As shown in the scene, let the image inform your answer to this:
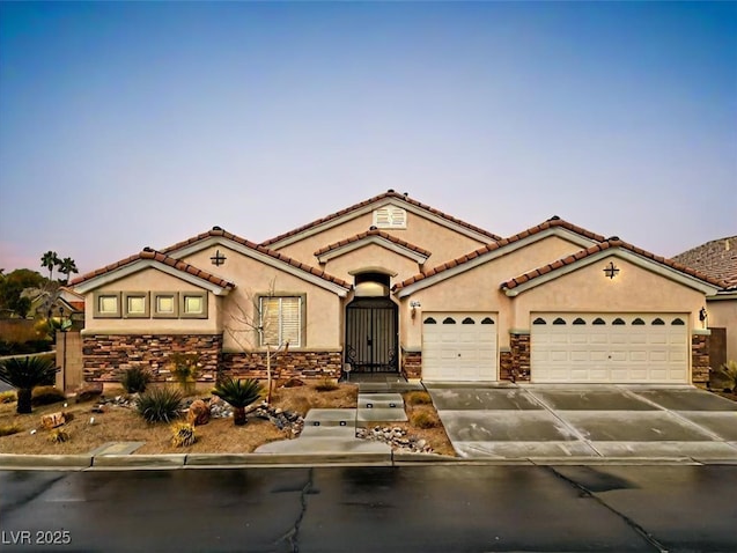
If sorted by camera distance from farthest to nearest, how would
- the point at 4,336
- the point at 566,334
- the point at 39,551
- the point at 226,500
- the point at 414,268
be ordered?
the point at 4,336
the point at 414,268
the point at 566,334
the point at 226,500
the point at 39,551

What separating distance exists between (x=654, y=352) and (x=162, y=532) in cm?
1446

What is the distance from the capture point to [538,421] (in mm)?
10841

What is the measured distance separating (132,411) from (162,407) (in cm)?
144

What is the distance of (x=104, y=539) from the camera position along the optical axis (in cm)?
585

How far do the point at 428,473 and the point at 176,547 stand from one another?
419 centimetres

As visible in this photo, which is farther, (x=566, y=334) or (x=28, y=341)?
(x=28, y=341)

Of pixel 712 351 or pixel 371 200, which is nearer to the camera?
pixel 712 351

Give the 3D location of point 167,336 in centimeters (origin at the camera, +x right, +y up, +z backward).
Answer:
(-610, -180, -1401)

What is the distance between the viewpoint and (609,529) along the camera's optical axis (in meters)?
6.12

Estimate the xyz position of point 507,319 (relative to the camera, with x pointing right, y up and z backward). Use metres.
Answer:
(4.54, -1.42, -15.13)

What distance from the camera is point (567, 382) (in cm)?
1450

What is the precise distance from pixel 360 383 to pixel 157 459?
23.4 ft

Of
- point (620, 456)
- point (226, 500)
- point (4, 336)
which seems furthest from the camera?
point (4, 336)

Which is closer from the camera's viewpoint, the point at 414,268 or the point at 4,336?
the point at 414,268

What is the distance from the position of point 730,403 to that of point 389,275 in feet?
36.4

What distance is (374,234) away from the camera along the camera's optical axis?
1809 cm

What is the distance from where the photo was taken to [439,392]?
1354cm

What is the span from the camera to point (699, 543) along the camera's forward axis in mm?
5771

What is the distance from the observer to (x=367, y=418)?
11086mm

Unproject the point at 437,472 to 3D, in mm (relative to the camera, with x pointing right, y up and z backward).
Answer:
(1221, -3451, -8142)

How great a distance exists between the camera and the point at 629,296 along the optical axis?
14550 mm

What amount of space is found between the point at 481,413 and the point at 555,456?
9.10 feet
